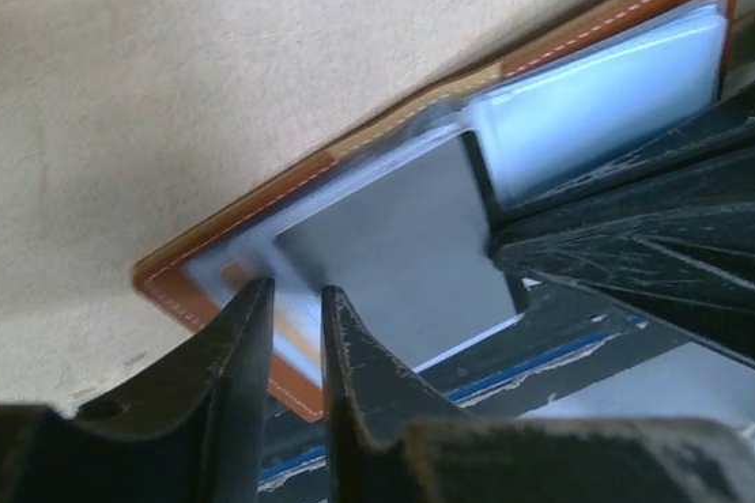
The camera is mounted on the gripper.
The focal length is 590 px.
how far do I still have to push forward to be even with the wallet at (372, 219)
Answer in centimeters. About 1.4 cm along the axis.
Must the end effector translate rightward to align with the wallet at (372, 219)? Yes
